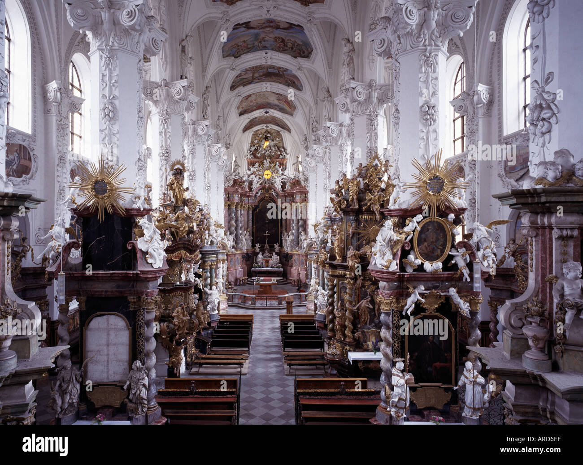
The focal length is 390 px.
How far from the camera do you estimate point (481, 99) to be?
13227 millimetres

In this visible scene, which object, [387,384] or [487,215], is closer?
[387,384]

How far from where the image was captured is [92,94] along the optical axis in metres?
9.73

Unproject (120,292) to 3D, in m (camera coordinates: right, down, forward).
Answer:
(-3.90, 1.37, 8.95)

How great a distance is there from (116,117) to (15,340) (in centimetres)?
617

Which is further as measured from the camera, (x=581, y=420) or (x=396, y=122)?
(x=396, y=122)

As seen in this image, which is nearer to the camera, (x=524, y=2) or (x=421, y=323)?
(x=421, y=323)

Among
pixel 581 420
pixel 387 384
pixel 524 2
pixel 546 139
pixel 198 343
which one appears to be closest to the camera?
pixel 581 420

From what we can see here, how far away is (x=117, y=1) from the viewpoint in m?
9.42

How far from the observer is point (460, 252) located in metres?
8.52

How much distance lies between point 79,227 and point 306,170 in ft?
92.9

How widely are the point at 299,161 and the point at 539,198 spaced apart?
36.2 metres

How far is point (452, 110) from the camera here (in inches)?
637

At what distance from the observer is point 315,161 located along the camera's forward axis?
3083cm

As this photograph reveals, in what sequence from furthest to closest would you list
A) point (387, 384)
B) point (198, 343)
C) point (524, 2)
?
point (198, 343) → point (524, 2) → point (387, 384)

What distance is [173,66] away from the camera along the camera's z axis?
1661 centimetres

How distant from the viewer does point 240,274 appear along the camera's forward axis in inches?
1410

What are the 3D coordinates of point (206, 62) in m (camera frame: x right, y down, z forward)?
(-4.99, -10.05, 23.12)

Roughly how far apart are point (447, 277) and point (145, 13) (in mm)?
9737

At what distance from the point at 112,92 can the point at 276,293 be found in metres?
20.2

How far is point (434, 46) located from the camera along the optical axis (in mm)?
9148

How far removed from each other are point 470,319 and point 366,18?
13.8 meters

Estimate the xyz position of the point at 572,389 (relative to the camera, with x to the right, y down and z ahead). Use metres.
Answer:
(3.15, 1.75, 4.39)
